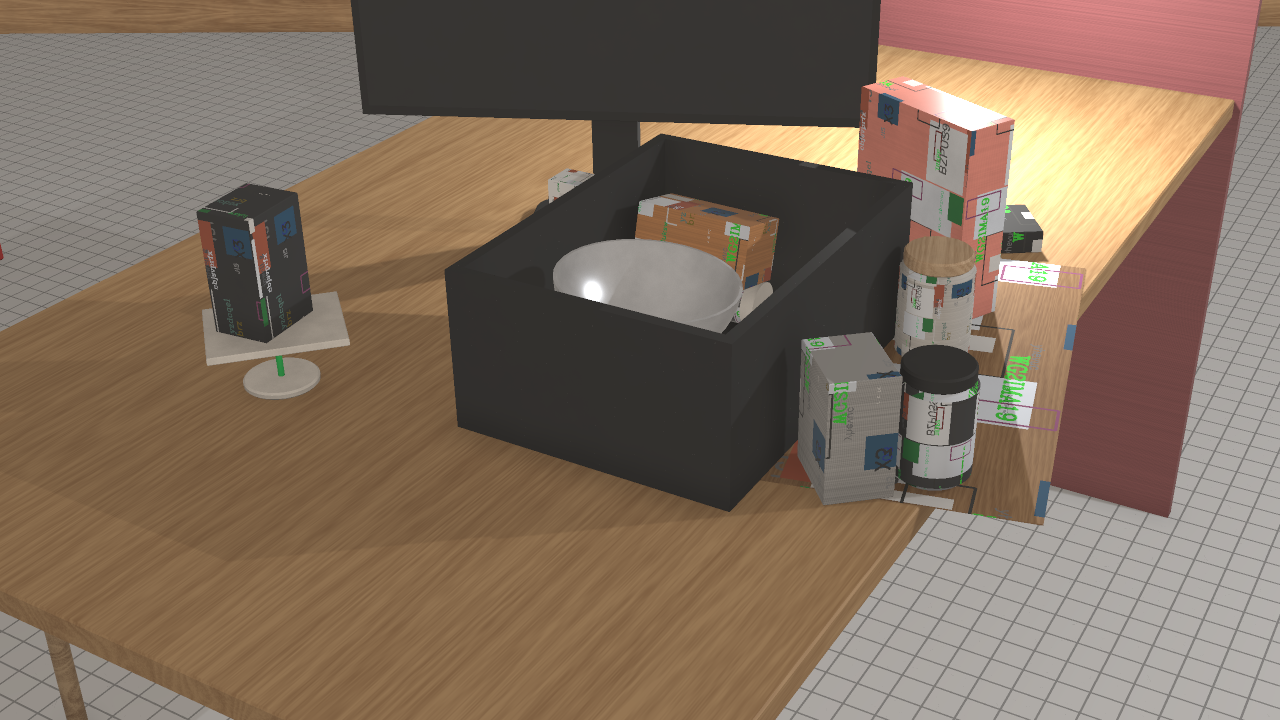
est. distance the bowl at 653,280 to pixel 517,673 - 49 cm
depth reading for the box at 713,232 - 163 cm
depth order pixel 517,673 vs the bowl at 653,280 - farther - The bowl at 653,280
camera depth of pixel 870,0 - 173 cm
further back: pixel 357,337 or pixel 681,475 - Pixel 357,337
